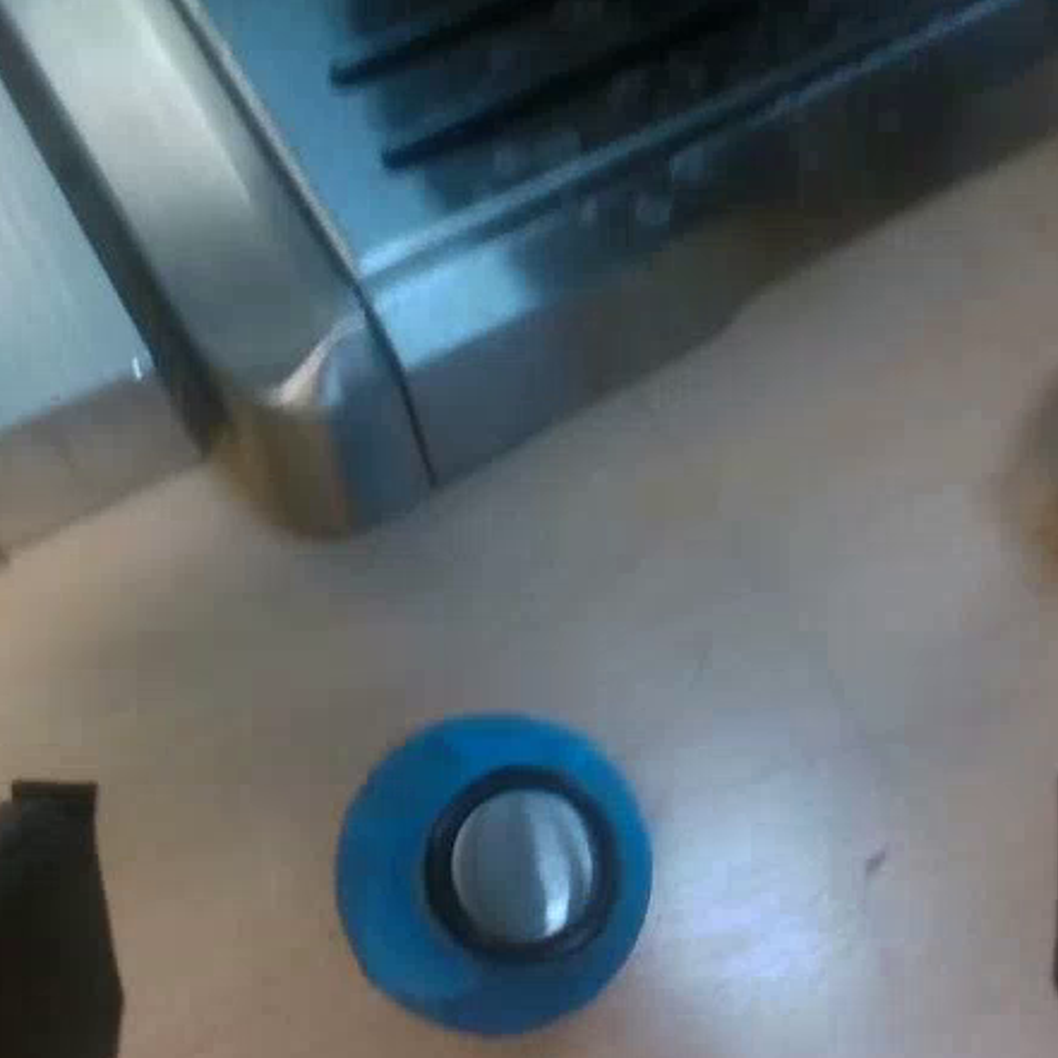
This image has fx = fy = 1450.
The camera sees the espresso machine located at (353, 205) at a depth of 21 centimeters.
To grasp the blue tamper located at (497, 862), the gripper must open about 5 centimeters.
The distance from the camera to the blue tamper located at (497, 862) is 17 centimeters.
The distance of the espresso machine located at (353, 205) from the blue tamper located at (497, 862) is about 9 centimeters.
